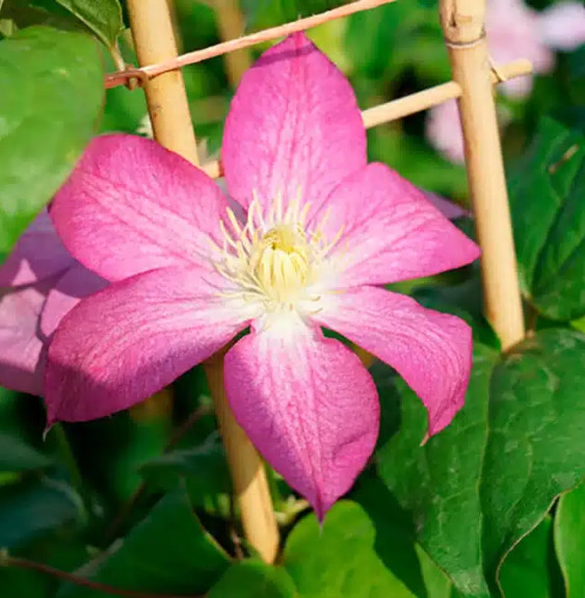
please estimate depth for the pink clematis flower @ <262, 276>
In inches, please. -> 20.1 in
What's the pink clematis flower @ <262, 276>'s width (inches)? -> 5.3 in
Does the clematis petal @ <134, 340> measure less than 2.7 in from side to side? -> yes
